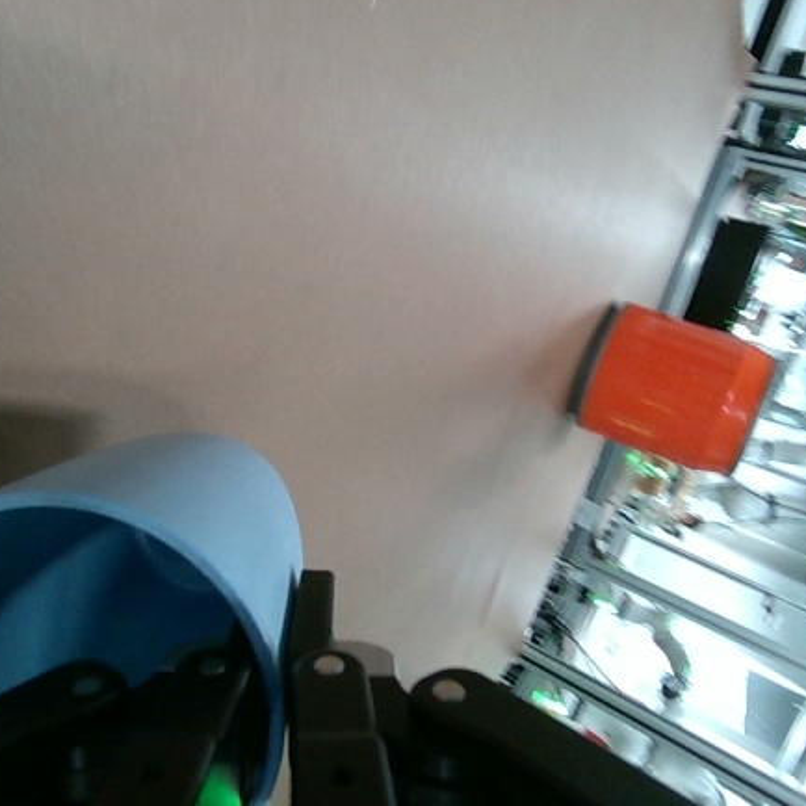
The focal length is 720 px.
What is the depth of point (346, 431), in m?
0.388
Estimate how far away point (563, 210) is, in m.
0.596
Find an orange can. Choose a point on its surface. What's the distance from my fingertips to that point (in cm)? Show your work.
Where the fingertips would meet: at (289, 640), depth ~ 16.4 cm
Orange can: at (669, 387), depth ~ 86.0 cm
Ahead = object depth - fingertip depth = 86.0 - 16.4 = 69.6 cm
Right of the fingertips ~ 41.2 cm
Down from the fingertips ~ -3.9 cm
Straight-line distance = sqrt(ahead**2 + right**2 + down**2) = sqrt(69.6**2 + 41.2**2 + (-3.9)**2) = 81.0 cm
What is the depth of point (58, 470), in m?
0.140
